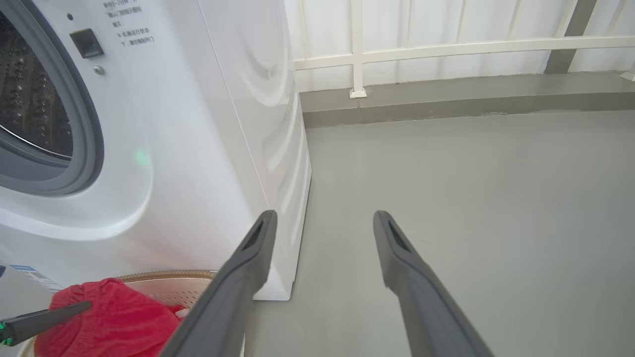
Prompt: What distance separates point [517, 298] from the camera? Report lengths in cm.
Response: 39 cm

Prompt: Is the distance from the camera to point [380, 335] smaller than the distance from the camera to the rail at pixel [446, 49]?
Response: yes

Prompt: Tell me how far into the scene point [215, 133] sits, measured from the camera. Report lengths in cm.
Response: 21 cm

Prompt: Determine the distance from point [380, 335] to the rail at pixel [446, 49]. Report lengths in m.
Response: 0.89 m

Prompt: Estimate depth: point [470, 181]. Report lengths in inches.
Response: 24 in

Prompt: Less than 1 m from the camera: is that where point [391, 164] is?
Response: yes

